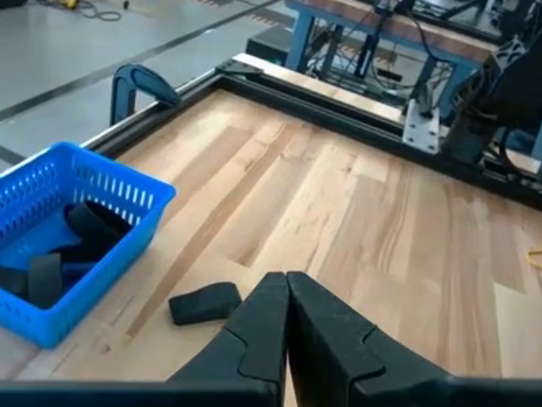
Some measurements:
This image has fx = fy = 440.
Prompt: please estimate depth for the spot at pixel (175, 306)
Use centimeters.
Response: 31.7 centimeters

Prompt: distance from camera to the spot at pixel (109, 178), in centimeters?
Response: 36.4 centimeters

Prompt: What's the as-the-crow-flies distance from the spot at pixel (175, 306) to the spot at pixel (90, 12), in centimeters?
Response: 378.8 centimeters

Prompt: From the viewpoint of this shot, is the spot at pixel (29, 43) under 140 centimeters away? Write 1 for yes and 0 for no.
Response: 0

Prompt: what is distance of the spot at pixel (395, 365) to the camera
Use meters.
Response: 0.062 meters

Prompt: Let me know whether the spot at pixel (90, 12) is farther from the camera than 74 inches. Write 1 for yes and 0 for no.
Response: 1

